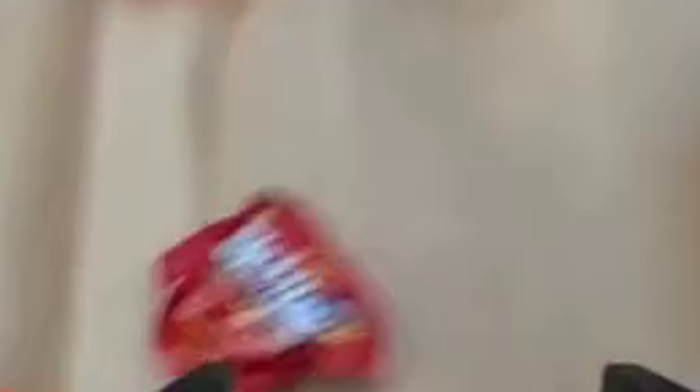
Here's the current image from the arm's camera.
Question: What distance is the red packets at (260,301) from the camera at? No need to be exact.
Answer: The camera is 25 centimeters from the red packets at (260,301).

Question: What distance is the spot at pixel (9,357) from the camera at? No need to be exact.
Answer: The camera is 27 centimeters from the spot at pixel (9,357).

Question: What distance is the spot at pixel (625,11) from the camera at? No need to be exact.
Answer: The camera is 32 centimeters from the spot at pixel (625,11).

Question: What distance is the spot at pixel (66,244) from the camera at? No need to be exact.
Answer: The camera is 29 centimeters from the spot at pixel (66,244).

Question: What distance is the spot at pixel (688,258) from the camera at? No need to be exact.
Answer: The camera is 27 centimeters from the spot at pixel (688,258).

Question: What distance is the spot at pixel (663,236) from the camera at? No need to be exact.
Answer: The camera is 27 centimeters from the spot at pixel (663,236).

